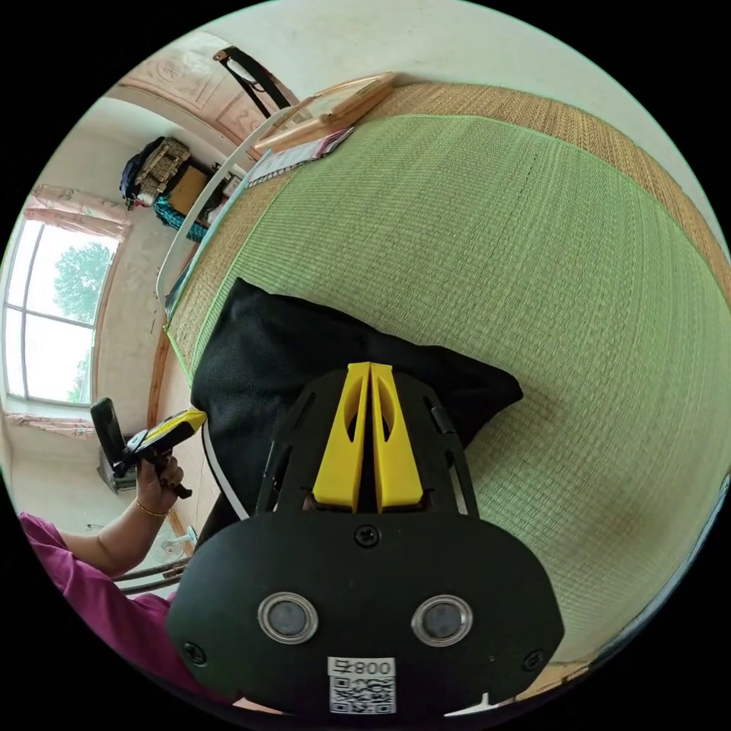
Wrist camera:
At what distance from the camera does the spot at (221, 281) appear in cm?
That's 44.9 centimeters.
i need the depth for the spot at (493, 265)
Use cm.
20.2 centimeters, roughly.
How far is the spot at (311, 329) from where the picture was taken in cm?
It's roughly 25.2 centimeters from the lens.
